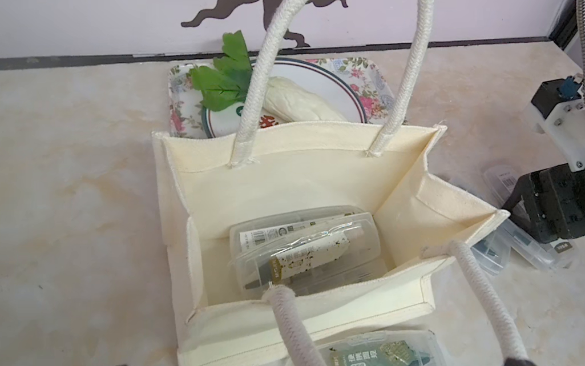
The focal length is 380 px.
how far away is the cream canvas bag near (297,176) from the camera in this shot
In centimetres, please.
33.2

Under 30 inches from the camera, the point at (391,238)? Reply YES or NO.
YES

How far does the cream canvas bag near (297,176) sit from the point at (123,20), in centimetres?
35.3

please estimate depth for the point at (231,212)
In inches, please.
13.7

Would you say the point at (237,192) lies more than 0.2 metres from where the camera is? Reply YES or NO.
YES

